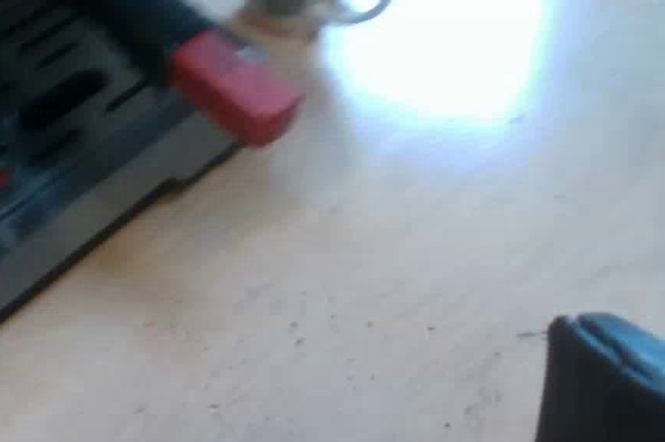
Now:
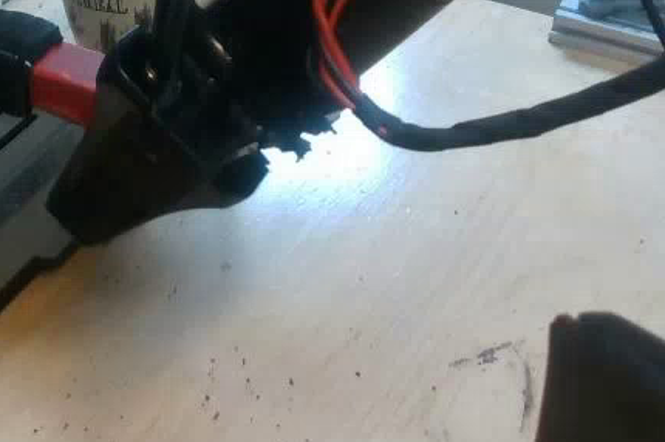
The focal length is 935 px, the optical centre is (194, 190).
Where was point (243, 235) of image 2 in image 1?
[357, 185]
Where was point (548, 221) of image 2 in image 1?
[650, 220]
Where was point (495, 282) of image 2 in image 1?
[582, 269]
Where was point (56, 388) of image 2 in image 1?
[171, 291]
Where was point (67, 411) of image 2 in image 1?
[176, 312]
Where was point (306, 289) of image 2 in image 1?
[403, 245]
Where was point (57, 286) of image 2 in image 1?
[186, 203]
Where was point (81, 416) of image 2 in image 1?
[187, 318]
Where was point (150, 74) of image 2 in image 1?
moved
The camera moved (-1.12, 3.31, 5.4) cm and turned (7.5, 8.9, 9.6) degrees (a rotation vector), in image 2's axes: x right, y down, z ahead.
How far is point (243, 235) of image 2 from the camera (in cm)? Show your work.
Match in image 1: (357, 185)
Lens distortion: small
Without the rotation = (357, 185) rotated by (-7.5, -8.9, -9.6) degrees = (218, 292)
Parallax in y = 292 - 235 = 57 px
Pixels from centre = 292 - 190 = 102 px
Depth = (focal length × move down - pixels from centre × move ahead) / parallax = (935 × 3.31 - 102 × 5.4) / 57 = (3094.85 - 550.8) / 57 = 2544.05 / 57 = 44.6 cm
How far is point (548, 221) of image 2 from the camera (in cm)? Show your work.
Match in image 1: (650, 220)
Lens distortion: small
Without the rotation = (650, 220) rotated by (-7.5, -8.9, -9.6) degrees = (493, 277)
Parallax in y = 277 - 221 = 56 px
Pixels from centre = 277 - 190 = 87 px
Depth = (focal length × move down - pixels from centre × move ahead) / parallax = (935 × 3.31 - 87 × 5.4) / 56 = (3094.85 - 469.8) / 56 = 2625.05 / 56 = 46.9 cm
